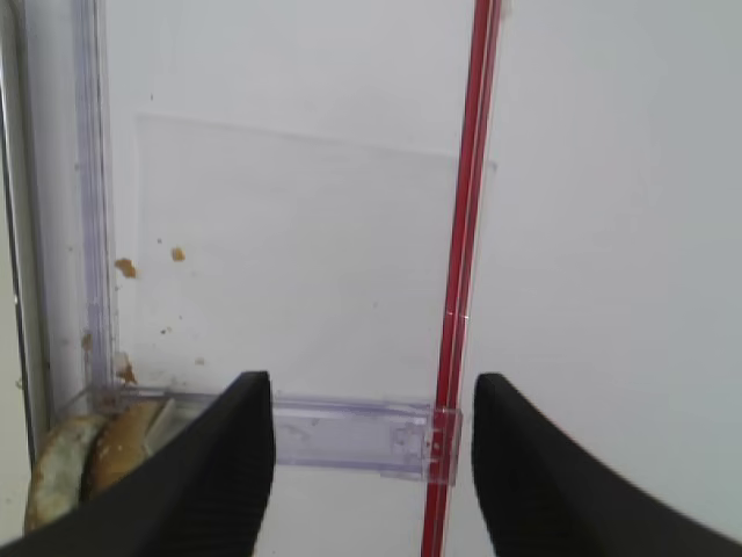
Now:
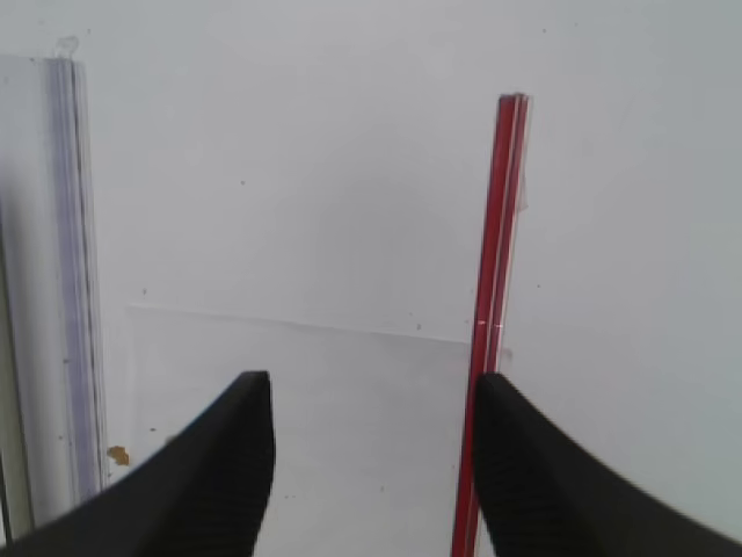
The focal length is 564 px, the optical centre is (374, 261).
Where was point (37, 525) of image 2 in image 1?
[44, 338]
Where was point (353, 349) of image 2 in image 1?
[351, 161]
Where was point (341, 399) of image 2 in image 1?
[339, 213]
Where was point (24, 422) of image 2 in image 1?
[35, 230]
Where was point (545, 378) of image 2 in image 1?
[534, 193]
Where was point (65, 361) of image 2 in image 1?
[76, 167]
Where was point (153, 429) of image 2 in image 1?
[160, 241]
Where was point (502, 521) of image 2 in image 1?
on the gripper
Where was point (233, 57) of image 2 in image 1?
out of view
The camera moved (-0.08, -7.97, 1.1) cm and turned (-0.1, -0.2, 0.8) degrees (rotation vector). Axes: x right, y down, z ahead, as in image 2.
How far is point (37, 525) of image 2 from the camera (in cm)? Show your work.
In image 1: (44, 338)
Lens distortion: small
With the camera's turn undone = (44, 338) rotated by (0.1, 0.2, -0.8) degrees = (48, 341)
Parallax in y = 341 - 525 = -184 px
Pixels from centre = 341 - 261 = 80 px
Depth = (focal length × move down - pixels from centre × move ahead) / parallax = (564 × (-7.97) - 80 × 1.1) / (-184) = (-4495.08 - 88) / (-184) = -4583.08 / (-184) = 24.9 cm
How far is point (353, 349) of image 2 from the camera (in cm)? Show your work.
In image 1: (351, 161)
Lens distortion: small
With the camera's turn undone = (351, 161) rotated by (0.1, 0.2, -0.8) degrees = (352, 160)
Parallax in y = 160 - 349 = -189 px
Pixels from centre = 160 - 261 = -101 px
Depth = (focal length × move down - pixels from centre × move ahead) / parallax = (564 × (-7.97) - (-101) × 1.1) / (-189) = (-4495.08 - (-111.1)) / (-189) = -4383.98 / (-189) = 23.2 cm
